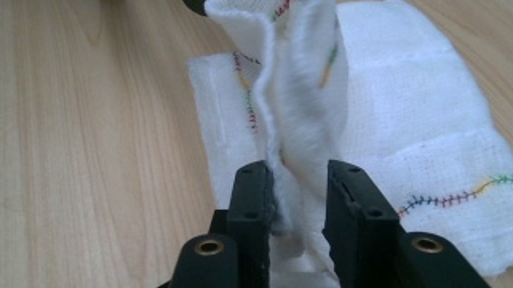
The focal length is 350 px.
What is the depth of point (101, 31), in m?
0.205
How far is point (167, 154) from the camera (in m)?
0.162
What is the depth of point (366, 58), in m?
0.154
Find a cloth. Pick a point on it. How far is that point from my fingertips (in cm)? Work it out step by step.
Where the fingertips would meet: at (296, 191), depth ~ 11.2 cm
Cloth: at (363, 82), depth ~ 14.8 cm
Ahead = object depth - fingertip depth = 14.8 - 11.2 = 3.6 cm
Right of the fingertips ~ 3.2 cm
Down from the fingertips ~ -4.4 cm
Total distance = sqrt(ahead**2 + right**2 + down**2) = sqrt(3.6**2 + 3.2**2 + (-4.4)**2) = 6.5 cm
